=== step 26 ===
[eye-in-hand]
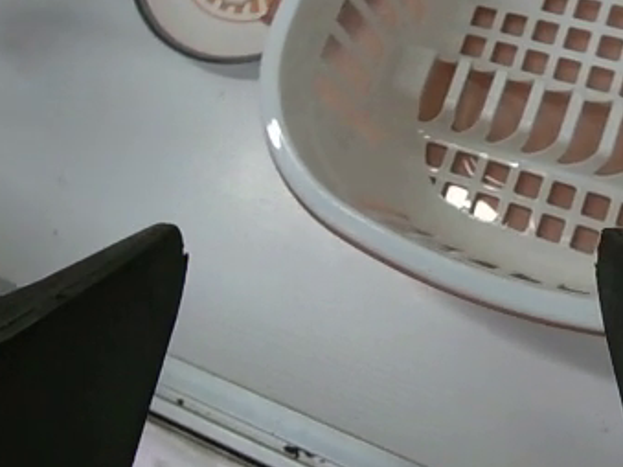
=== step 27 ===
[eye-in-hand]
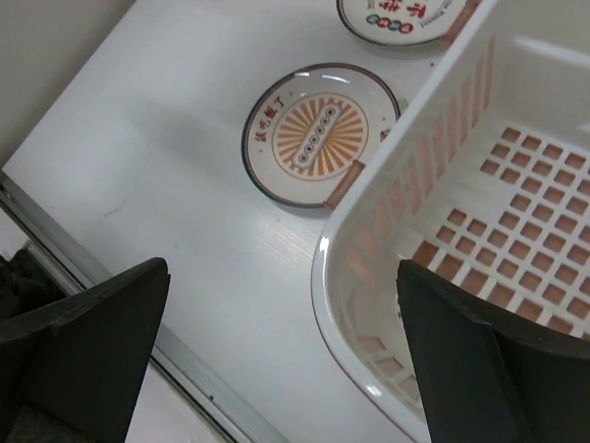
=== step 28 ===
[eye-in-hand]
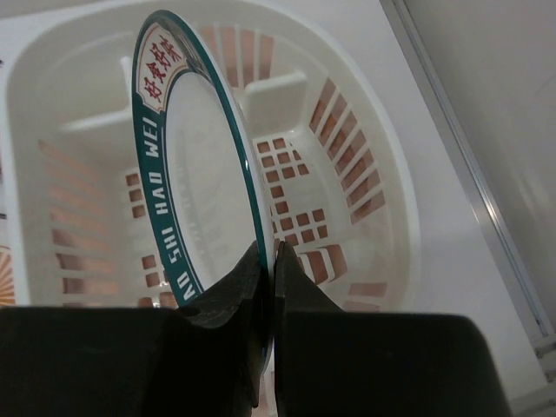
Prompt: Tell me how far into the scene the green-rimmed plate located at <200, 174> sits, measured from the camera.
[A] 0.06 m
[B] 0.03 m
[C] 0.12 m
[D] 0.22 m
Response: [D] 0.22 m

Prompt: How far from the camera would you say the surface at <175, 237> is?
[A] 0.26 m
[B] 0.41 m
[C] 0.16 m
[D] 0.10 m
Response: [A] 0.26 m

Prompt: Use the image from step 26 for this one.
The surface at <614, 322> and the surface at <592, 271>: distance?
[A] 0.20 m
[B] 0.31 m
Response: [B] 0.31 m

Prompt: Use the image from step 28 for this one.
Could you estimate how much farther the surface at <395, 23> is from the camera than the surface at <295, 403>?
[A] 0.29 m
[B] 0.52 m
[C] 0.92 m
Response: [B] 0.52 m

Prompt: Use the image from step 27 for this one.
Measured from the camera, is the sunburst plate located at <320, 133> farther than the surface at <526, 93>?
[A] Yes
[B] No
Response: [A] Yes

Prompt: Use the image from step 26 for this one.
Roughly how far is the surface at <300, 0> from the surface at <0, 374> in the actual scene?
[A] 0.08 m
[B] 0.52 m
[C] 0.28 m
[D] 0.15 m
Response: [C] 0.28 m

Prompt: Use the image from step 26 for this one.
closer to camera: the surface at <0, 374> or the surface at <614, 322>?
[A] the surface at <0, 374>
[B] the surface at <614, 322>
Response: [A] the surface at <0, 374>

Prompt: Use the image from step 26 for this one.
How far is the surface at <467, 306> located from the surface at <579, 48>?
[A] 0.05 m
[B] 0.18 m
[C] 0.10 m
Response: [B] 0.18 m

